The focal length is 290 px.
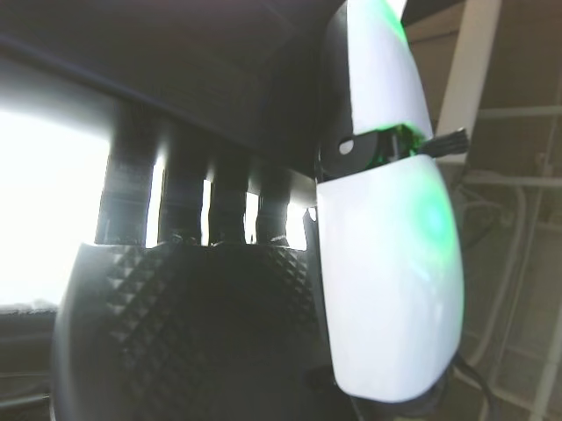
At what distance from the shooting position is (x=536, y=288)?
178.2 centimetres

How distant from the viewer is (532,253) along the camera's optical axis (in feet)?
5.84

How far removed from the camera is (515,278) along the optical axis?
1.82 metres

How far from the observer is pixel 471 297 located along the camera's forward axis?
6.229 ft

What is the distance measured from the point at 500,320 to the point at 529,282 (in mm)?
297

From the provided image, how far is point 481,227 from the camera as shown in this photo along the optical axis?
185.3cm

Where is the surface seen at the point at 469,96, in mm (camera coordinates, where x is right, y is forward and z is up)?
(1017, 1628, 770)

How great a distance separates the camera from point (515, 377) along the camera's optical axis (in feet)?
5.93

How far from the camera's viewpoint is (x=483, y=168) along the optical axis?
1766 millimetres

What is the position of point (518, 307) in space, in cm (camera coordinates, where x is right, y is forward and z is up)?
(145.0, 181.5, -48.2)

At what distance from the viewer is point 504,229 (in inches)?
71.42

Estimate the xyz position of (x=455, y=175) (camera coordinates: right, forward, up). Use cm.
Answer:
(104.1, 182.8, 35.2)

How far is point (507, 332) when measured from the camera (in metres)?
1.83
